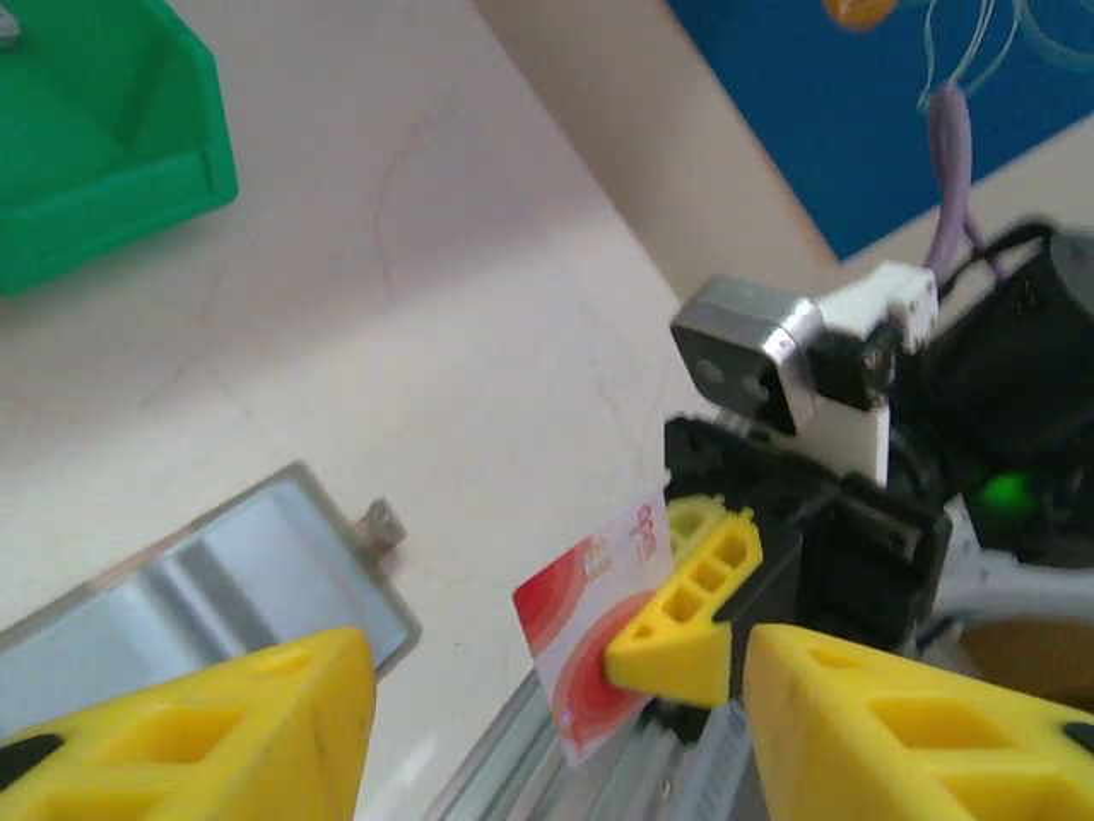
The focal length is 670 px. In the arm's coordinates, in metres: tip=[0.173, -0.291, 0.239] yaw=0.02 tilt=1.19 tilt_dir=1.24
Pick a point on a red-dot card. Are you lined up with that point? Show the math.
Red-dot card: at (590, 590)
Going straight down, the gripper lands at: (146, 789)
Gap right in the image ≈ 0.062 m
Gap up in the image ≈ 0.040 m
Image right, in the arm's axes = (cos(yaw), sin(yaw)) = (cos(0.02), sin(0.02)) = (1.000, 0.020)
Image up, in the arm's axes = (-sin(yaw), cos(yaw)) = (-0.020, 1.000)
Move = gap right · image right + gap up · image up = 0.062 · (1.000, 0.020) + 0.040 · (-0.020, 1.000) = (0.061, 0.041) m
New position = tip + move = (0.173, -0.291) + (0.061, 0.041) = (0.234, -0.250) m
Distance to move = √(0.061² + 0.041²) = 0.073 m
Lined up (within 0.02 m)? 0.073 ≥ 0.02, so no
